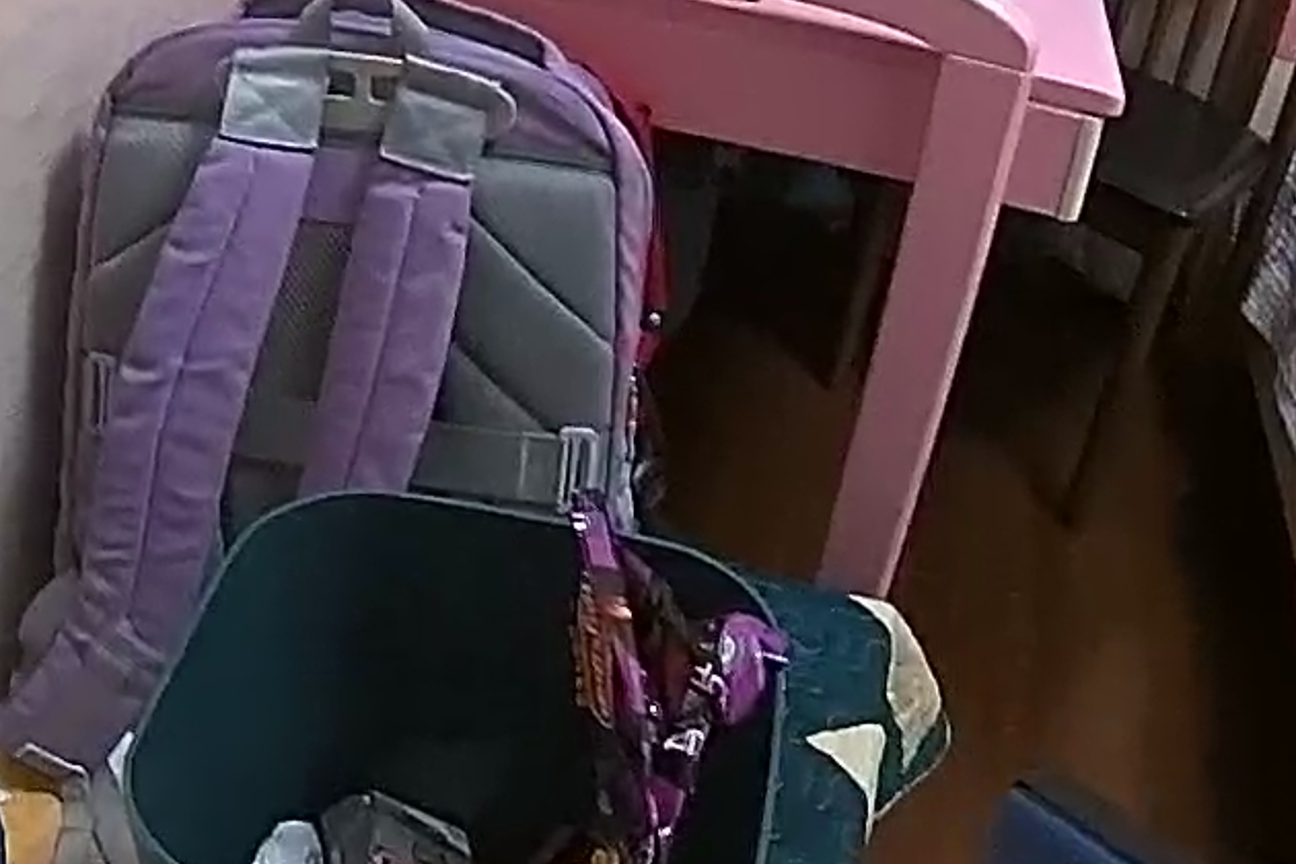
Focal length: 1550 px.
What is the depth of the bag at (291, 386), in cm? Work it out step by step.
Physical size: about 30.1 cm
Endpoints: (69, 345), (634, 450)
Size in pixels = sqrt((634 - 69)^2 + (450 - 345)^2) = 575 px
Depth = focal length * physical size / size in pixels = 1550 * 30.1 / 575 = 81.1 cm
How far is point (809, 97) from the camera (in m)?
0.96
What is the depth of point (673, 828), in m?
0.52
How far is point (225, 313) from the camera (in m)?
0.74
